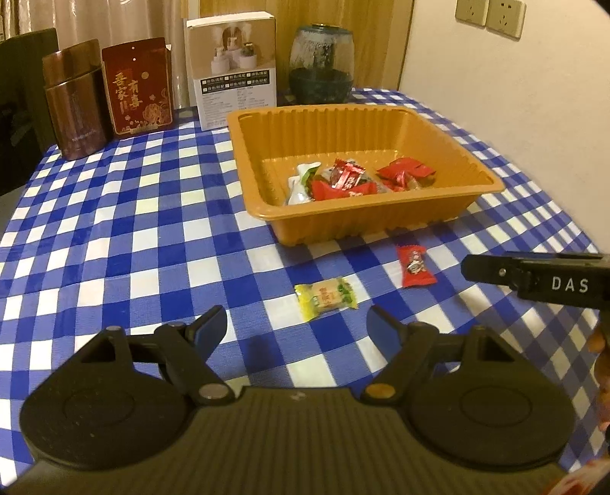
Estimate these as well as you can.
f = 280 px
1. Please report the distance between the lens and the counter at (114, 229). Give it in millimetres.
about 257 millimetres
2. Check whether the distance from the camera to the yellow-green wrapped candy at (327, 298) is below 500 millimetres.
yes
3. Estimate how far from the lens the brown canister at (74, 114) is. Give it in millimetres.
about 309 millimetres
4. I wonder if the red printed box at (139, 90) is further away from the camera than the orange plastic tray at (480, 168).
yes
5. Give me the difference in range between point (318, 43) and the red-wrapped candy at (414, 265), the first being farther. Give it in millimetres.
about 171 millimetres
